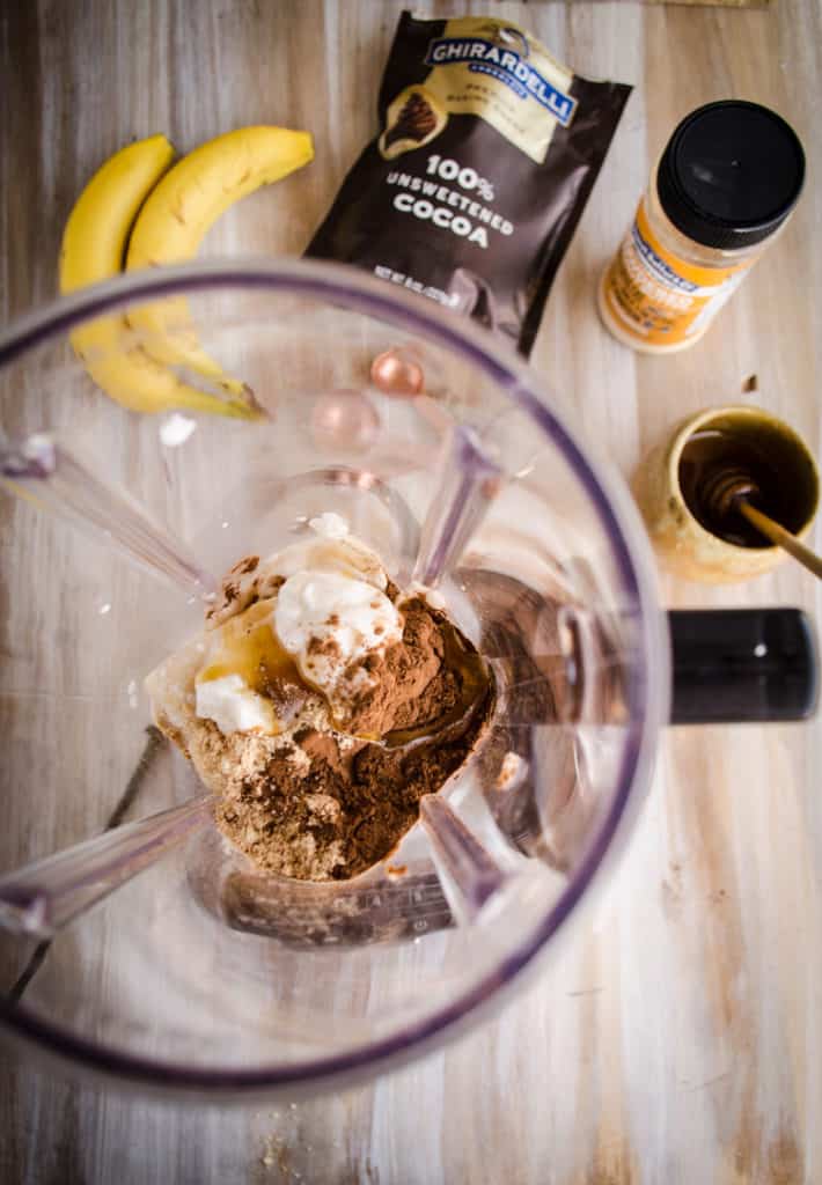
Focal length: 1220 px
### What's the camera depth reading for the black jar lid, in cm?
Approximately 59.0 cm

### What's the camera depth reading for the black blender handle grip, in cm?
Approximately 46.5 cm

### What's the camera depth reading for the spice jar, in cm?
Approximately 58.4 cm

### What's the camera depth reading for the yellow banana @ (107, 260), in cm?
Approximately 67.7 cm

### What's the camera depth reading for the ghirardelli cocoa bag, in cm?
Approximately 68.3 cm

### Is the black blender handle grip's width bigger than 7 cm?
No

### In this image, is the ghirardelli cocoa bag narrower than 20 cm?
Yes

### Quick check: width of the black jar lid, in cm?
Approximately 7.4 cm

